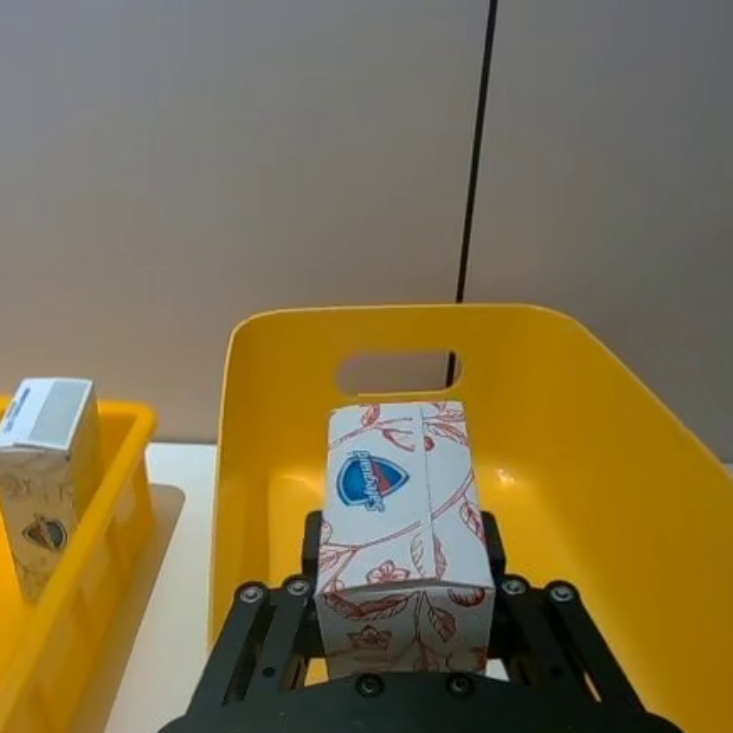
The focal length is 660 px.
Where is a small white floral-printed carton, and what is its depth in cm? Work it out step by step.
Location: (404, 579)
Edges: (322, 542), (483, 534)
Apparent size = √((483 - 322)² + (542 - 534)²) = 161 px
Real size ≈ 3.5 cm
Distance from the camera = focal length · real size / apparent size = 660 · 3.5 / 161 = 14.3 cm
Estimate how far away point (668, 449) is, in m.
0.30
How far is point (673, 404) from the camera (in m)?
0.45
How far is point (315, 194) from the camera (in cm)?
37.5
